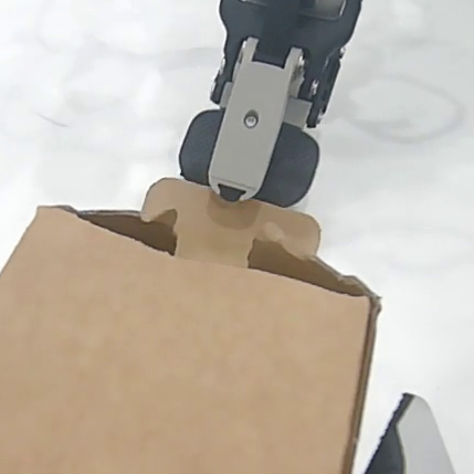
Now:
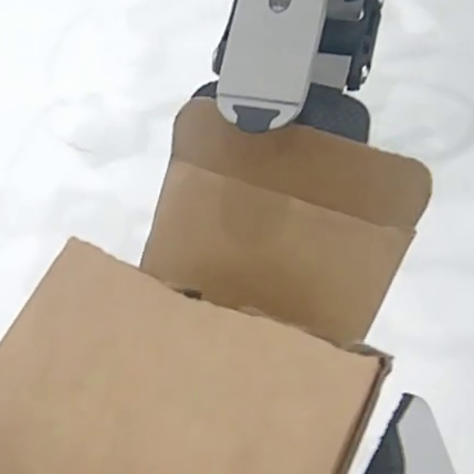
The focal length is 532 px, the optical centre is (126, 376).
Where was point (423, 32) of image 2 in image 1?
[407, 23]
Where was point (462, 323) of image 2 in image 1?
[457, 314]
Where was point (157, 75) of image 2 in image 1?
[139, 55]
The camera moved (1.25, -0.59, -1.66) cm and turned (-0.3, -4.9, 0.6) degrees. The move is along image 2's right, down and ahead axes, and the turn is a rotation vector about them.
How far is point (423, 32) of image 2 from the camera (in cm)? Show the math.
In image 1: (407, 23)
Lens distortion: too large to triangulate
Estimated depth ≈ 32.2 cm
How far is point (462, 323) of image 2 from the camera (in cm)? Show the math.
In image 1: (457, 314)
Lens distortion: too large to triangulate
Estimated depth ≈ 21.8 cm
